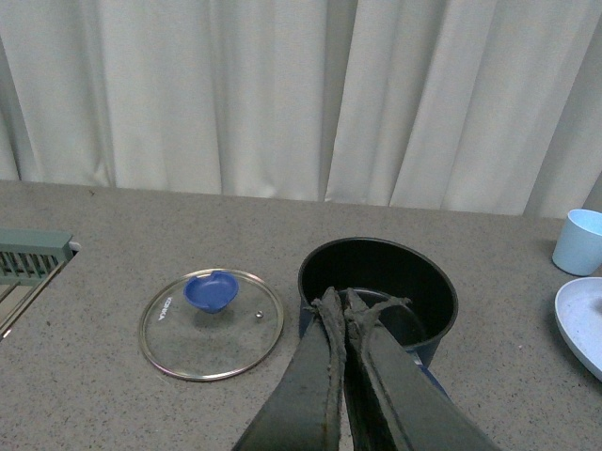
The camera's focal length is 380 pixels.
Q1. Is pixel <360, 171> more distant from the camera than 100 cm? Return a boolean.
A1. false

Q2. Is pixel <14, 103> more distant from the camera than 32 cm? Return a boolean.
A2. true

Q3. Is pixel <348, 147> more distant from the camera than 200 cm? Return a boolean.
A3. false

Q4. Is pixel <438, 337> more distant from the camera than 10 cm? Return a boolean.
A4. true

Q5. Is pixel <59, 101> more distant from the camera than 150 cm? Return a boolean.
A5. false

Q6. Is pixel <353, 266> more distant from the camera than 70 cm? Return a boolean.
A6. false

